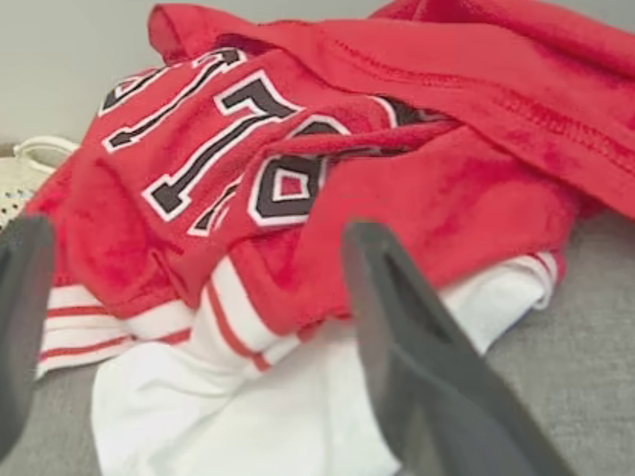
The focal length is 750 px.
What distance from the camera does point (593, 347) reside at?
216mm

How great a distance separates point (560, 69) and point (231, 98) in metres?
0.12

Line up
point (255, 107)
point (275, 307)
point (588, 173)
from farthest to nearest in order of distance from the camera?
point (255, 107)
point (588, 173)
point (275, 307)

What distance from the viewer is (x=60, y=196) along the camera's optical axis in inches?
10.69

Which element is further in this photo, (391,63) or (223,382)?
(391,63)

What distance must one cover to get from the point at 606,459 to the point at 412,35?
15.5cm

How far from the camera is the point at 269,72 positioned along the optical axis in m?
0.26

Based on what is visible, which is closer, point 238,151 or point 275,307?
point 275,307

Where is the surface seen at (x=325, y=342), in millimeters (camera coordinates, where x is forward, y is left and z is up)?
(211, -2, -29)

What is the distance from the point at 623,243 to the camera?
23.6cm

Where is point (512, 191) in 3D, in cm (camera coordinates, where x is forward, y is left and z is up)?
(22.6, -5.6, 1.4)

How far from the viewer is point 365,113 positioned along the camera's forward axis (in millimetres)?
244

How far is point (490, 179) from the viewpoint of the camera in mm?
229

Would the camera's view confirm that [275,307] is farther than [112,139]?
No

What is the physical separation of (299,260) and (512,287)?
5.7cm

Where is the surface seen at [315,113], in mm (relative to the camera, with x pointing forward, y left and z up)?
(246, 1, 41)

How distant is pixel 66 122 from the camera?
66.7 centimetres

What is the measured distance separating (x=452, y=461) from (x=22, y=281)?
0.170ft

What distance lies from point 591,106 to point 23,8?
19.34 inches

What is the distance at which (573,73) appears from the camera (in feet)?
0.88

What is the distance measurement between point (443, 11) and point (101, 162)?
0.16m

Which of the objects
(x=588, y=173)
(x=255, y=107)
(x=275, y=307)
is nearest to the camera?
(x=275, y=307)

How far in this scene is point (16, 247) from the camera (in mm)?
91
